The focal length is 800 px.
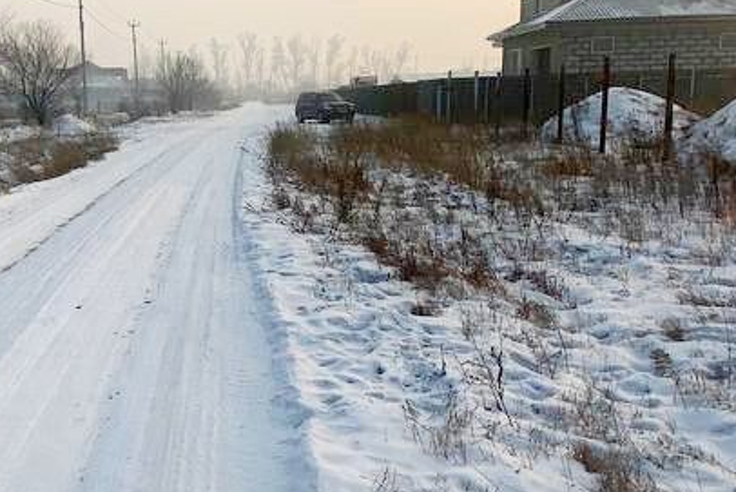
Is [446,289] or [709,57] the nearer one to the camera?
[446,289]

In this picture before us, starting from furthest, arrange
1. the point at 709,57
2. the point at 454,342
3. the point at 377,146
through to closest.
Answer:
the point at 709,57 > the point at 377,146 > the point at 454,342

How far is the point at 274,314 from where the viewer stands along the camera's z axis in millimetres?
6936

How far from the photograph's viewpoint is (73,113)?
54.5m

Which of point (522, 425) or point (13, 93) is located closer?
point (522, 425)

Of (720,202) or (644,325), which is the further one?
(720,202)

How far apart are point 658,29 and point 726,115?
16322 mm

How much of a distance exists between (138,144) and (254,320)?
1081 inches

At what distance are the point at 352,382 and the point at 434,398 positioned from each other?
22.9 inches

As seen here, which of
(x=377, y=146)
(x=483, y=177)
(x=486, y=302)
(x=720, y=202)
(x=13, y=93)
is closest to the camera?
(x=486, y=302)

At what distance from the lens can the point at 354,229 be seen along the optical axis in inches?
432

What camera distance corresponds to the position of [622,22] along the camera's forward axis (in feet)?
105

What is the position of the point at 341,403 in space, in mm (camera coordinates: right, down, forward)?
(-189, 1002, 5093)

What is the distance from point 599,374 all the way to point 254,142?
25.5 metres

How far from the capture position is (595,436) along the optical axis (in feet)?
15.8

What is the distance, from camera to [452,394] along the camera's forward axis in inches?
207

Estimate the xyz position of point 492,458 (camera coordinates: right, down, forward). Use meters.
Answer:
(0.63, 1.13, 4.43)

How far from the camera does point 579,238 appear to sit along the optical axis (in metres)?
10.3

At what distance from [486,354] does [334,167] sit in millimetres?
11028

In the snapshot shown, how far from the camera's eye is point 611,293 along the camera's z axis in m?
7.96

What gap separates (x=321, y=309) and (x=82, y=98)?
6015 centimetres

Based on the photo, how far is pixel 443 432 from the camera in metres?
4.67

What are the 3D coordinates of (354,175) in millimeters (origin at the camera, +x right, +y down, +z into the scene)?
(-320, -1238, 14411)
